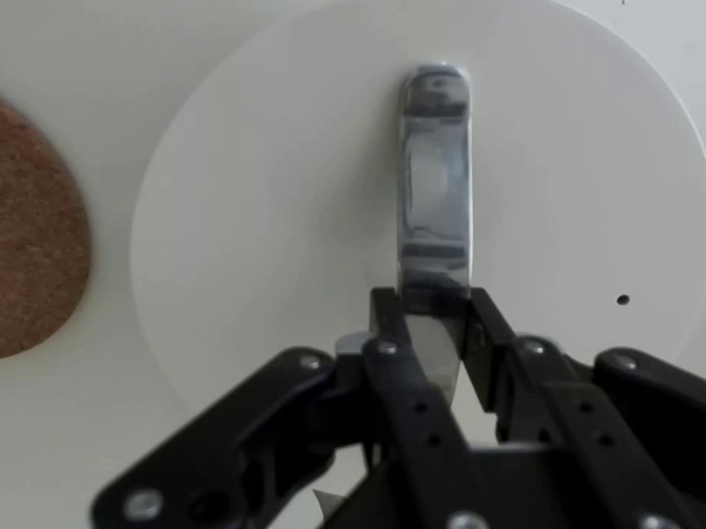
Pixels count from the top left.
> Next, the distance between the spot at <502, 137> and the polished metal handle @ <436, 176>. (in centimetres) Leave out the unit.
3
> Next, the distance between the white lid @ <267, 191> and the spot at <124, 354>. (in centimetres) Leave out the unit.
22
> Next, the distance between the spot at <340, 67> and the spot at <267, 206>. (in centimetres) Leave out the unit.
5
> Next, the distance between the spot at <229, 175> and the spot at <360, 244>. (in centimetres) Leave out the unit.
5
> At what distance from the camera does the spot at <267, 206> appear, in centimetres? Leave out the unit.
19
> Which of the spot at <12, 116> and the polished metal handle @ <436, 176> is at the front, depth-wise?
polished metal handle @ <436, 176>
